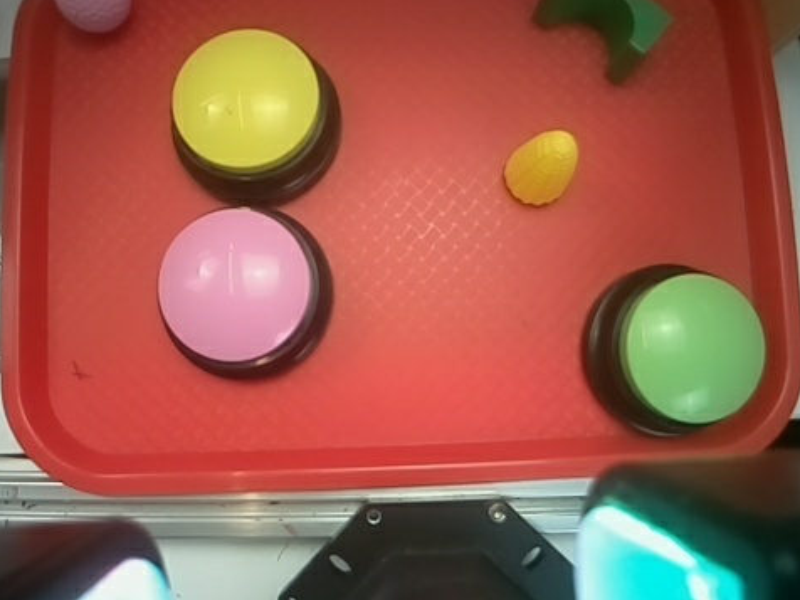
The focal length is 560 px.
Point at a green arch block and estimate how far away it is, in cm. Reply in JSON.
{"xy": [605, 5], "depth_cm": 27.7}
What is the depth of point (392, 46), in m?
0.293
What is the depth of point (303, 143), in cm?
26.3
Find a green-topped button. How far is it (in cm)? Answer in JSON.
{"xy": [693, 348], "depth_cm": 25.2}
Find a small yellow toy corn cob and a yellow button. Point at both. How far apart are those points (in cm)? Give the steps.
Small yellow toy corn cob: at (542, 167), depth ≈ 26.5 cm
Yellow button: at (247, 103), depth ≈ 25.5 cm
Difference across the image ≈ 14.2 cm
Depth difference = 26.5 - 25.5 = 1.0 cm
Straight-line distance = sqrt(difference across the image^2 + depth difference^2) = sqrt(14.2^2 + 1.0^2) = 14.2 cm
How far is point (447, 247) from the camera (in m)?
0.289
